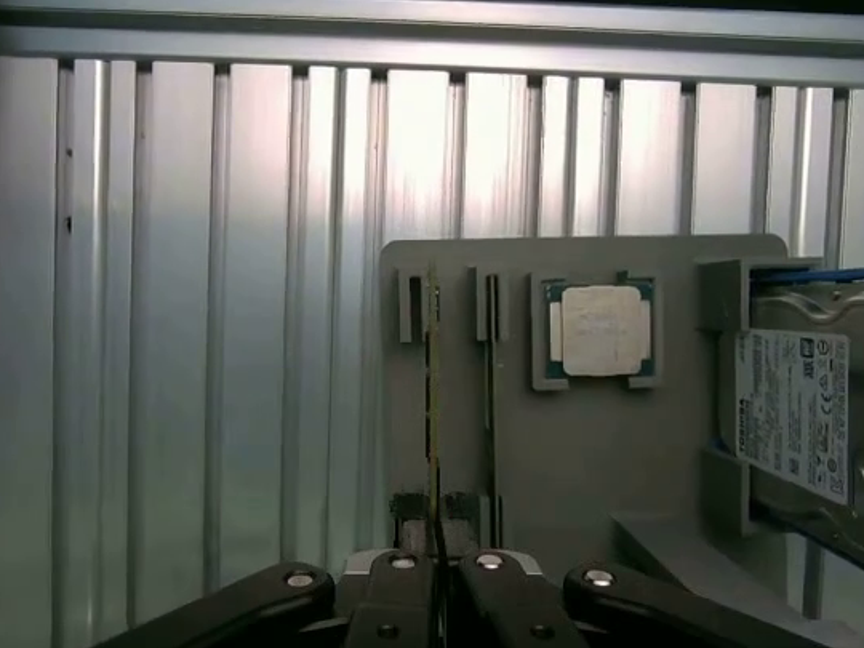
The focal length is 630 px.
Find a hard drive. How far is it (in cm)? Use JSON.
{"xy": [794, 415], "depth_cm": 25.3}
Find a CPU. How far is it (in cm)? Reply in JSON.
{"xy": [602, 328], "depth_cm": 30.4}
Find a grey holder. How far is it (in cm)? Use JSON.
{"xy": [594, 463], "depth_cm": 31.9}
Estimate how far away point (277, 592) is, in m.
0.10
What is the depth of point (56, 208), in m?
0.32
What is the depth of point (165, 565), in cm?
32.5
